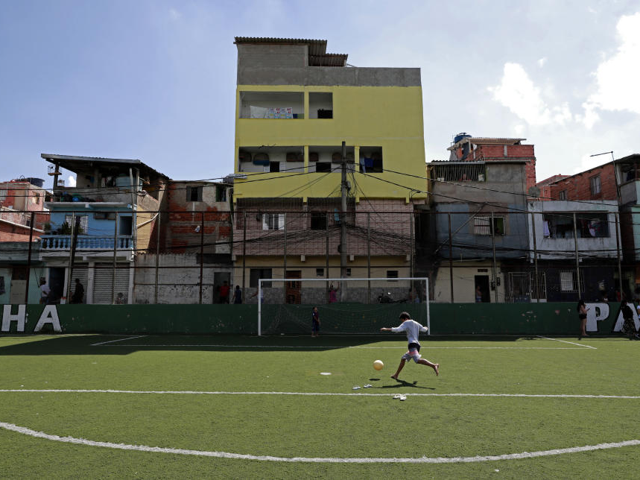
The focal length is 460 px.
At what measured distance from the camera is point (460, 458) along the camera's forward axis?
531cm

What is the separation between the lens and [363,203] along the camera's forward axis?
32.6 meters

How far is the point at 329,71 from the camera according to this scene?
34.5 metres

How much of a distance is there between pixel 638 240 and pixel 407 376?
97.0ft

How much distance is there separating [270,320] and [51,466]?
58.6 ft

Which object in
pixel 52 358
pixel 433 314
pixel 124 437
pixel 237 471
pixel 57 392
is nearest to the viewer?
pixel 237 471

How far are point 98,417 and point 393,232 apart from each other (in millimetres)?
25604

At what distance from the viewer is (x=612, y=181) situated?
35.1 m

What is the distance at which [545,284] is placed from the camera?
3194cm

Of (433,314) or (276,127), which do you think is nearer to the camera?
(433,314)

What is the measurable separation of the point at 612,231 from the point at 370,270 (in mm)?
18107

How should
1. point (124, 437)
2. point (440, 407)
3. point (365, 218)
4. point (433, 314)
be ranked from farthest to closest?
point (365, 218), point (433, 314), point (440, 407), point (124, 437)

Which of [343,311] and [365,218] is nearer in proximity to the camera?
[343,311]

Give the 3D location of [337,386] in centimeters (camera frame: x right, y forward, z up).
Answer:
(37, 968, -310)

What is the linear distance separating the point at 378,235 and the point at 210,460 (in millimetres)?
26263

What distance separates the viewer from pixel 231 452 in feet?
18.3

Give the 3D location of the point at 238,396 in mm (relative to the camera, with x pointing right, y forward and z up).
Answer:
(-1551, 8742, -2977)

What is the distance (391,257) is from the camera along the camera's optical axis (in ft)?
104

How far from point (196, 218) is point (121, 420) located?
110ft

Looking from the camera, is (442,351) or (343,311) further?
(343,311)

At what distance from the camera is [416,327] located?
10.4 meters

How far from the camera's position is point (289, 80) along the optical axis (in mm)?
34152

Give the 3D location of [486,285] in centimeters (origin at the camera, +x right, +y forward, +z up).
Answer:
(1180, 3198, -324)
